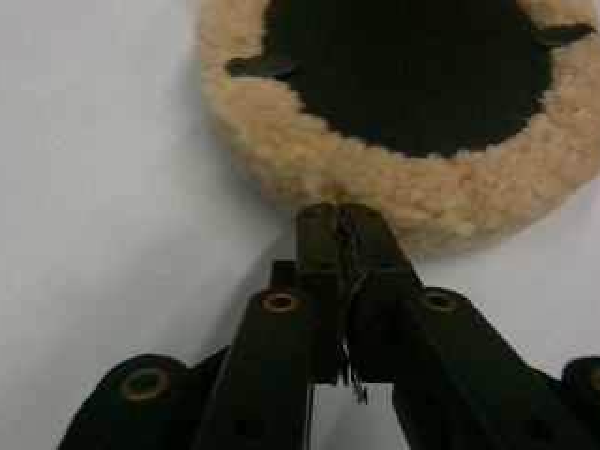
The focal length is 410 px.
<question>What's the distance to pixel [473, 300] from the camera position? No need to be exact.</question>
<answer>about 5 in</answer>
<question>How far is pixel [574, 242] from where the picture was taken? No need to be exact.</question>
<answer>about 5 in</answer>
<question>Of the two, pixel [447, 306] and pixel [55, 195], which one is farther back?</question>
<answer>pixel [55, 195]</answer>
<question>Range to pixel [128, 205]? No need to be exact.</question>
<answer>about 5 in</answer>
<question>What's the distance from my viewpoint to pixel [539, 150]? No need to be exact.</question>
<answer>about 5 in</answer>
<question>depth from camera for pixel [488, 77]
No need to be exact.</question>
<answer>about 5 in</answer>
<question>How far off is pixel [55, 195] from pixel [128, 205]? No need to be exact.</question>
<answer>about 1 in</answer>
